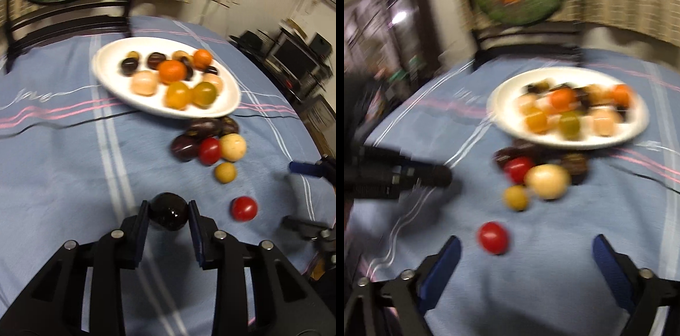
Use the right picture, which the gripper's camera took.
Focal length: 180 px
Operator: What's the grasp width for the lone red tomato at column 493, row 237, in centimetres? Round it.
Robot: Just about 3 cm.
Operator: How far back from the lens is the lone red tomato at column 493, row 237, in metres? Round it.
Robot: About 0.16 m.
